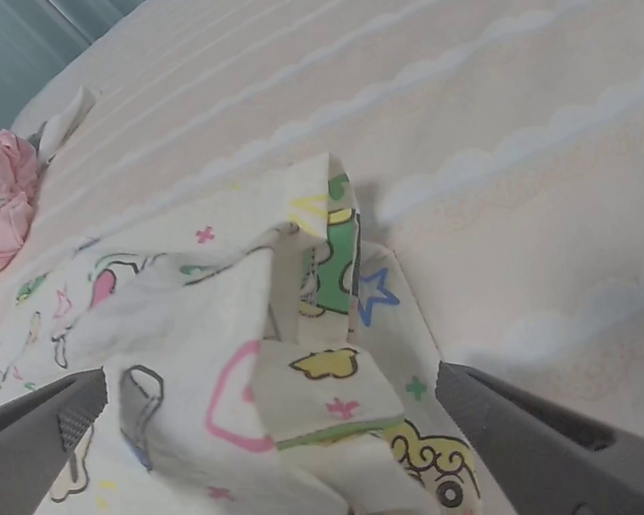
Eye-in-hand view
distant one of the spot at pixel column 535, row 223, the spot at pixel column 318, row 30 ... the spot at pixel column 318, row 30
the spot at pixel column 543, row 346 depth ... 113 millimeters
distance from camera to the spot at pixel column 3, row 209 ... 332 millimeters
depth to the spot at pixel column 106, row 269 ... 120 millimeters
